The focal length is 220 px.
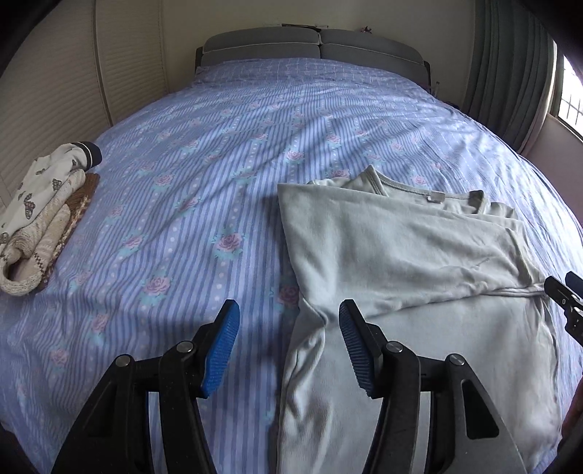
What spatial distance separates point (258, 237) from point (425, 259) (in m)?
0.140

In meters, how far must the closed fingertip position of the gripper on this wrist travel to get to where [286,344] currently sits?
0.026

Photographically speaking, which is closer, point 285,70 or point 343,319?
point 343,319

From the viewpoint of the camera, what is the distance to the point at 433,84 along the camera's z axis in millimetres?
1349

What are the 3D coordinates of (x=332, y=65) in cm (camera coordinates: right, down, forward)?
(25.3, -105.4, 96.0)

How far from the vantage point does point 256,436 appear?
0.094 m

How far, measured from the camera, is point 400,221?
18.0 centimetres

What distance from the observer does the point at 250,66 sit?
1016 millimetres

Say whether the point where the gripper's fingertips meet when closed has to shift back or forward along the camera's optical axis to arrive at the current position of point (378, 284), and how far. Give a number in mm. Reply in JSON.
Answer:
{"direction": "forward", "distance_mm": 20}

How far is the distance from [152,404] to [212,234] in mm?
141

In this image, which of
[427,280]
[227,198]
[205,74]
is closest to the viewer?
[427,280]

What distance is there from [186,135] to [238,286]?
0.309 meters

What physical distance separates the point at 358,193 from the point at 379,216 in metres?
0.028

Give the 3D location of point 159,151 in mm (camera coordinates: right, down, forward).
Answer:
(-205, -154, 291)

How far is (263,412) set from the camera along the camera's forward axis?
0.104 m

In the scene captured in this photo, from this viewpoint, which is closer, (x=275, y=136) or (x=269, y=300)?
(x=269, y=300)

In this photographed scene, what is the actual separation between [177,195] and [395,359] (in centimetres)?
23.1

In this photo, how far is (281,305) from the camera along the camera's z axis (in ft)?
0.481

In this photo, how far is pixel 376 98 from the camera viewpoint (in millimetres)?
517

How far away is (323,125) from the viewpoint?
307 mm

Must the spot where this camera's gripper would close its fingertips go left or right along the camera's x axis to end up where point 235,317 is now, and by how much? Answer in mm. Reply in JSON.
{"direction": "left", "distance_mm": 28}

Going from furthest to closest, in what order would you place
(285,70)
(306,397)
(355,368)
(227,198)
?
(285,70) → (227,198) → (306,397) → (355,368)

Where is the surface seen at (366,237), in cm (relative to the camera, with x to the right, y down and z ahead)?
(6.1, -0.8, 16.9)

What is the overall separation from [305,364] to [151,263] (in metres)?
0.144

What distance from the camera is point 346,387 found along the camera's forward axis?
0.112 m

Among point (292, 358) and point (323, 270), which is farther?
point (323, 270)

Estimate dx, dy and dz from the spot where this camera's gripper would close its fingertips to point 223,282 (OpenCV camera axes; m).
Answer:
(-0.046, -0.010, 0.025)
